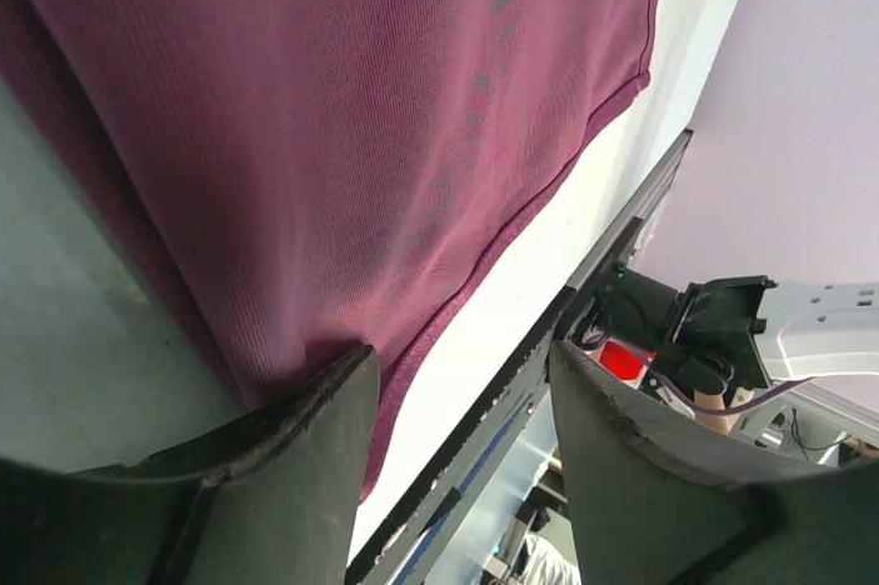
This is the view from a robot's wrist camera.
> the cloth at (318, 140) less than 5 inches from the end effector fingertips
Yes
